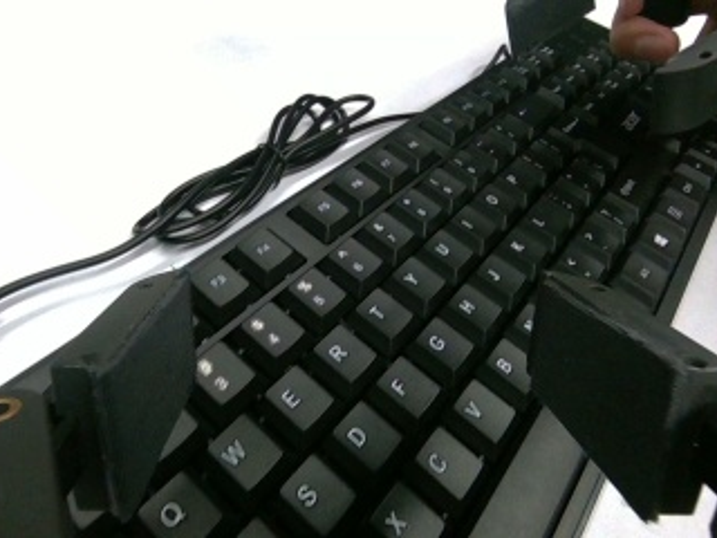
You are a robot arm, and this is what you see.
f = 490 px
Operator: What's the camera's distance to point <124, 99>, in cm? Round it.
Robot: It's roughly 22 centimetres from the lens.
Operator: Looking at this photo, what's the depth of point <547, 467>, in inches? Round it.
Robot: Estimated at 5 inches.
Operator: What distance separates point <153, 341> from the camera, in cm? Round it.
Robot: Point <153, 341> sits about 7 centimetres away.
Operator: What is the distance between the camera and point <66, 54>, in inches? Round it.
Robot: It's about 9 inches away.
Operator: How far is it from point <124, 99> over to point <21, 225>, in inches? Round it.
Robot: Close to 3 inches.
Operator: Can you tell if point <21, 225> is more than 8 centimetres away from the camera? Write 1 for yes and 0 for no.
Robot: 1
